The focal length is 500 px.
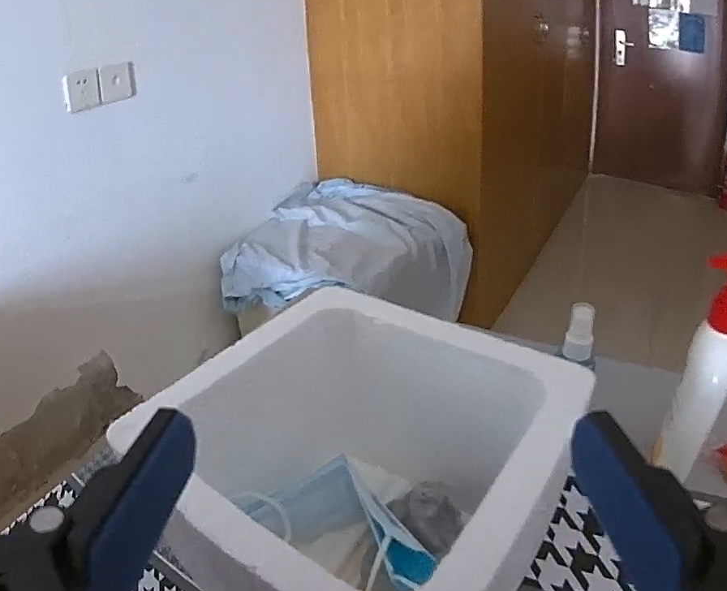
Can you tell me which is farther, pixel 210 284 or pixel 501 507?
pixel 210 284

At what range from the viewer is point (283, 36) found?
134.7 cm

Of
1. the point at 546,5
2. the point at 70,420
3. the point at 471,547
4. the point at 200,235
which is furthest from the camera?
the point at 546,5

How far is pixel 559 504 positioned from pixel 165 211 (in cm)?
113.2

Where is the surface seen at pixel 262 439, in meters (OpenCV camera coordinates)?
(-0.058, 0.083, 0.273)

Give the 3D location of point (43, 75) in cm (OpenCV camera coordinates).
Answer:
(-67.0, -44.4, 79.9)

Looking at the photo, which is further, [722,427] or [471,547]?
[722,427]

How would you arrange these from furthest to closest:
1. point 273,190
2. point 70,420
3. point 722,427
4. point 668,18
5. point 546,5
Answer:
point 668,18 > point 546,5 > point 273,190 > point 70,420 > point 722,427

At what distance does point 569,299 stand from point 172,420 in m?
2.078

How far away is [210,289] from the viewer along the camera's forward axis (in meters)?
1.382

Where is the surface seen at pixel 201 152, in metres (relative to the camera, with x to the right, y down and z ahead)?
(-0.431, -0.374, 1.228)

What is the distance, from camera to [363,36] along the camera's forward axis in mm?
1336

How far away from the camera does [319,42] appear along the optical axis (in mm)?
1425

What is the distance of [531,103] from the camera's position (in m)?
1.699

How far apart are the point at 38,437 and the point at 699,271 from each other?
8.969 ft

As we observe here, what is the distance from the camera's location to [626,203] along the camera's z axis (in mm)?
2890

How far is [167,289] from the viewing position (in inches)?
49.12

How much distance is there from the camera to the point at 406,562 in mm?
217

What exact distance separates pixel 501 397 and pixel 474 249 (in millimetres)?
1286

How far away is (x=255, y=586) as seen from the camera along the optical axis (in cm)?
15.9

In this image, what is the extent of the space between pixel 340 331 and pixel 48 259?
934 mm

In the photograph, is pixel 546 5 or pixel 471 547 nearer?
pixel 471 547

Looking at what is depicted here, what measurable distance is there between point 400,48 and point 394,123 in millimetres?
233
